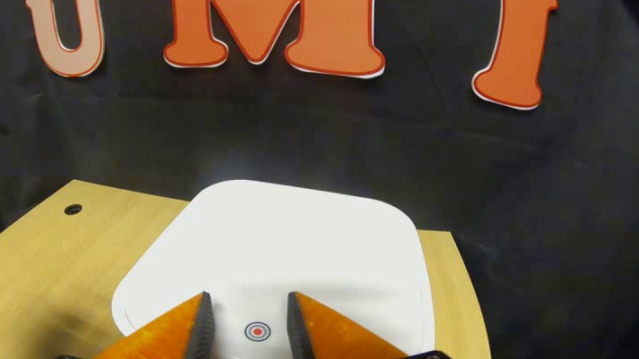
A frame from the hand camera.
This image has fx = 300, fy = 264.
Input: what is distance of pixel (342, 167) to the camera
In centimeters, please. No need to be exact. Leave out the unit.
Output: 53
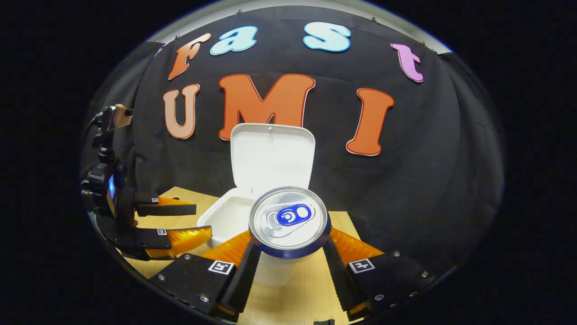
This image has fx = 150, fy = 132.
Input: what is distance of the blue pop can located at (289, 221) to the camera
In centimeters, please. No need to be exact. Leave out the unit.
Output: 10
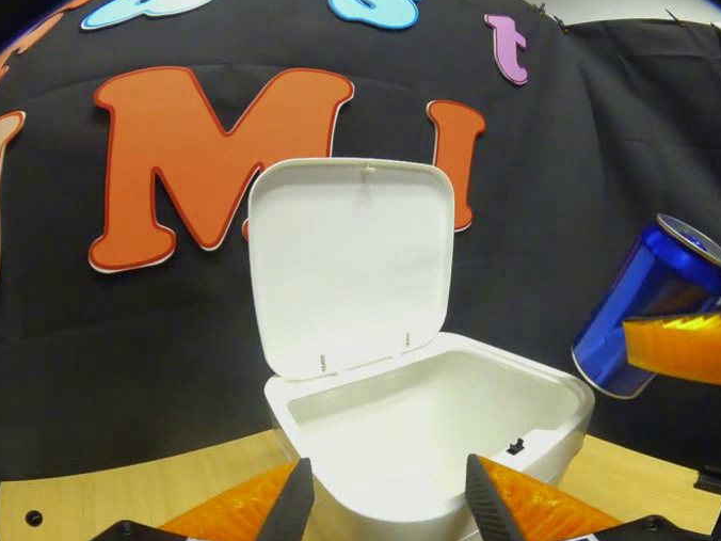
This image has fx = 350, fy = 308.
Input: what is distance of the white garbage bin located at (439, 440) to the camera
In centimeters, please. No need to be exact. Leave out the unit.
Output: 37
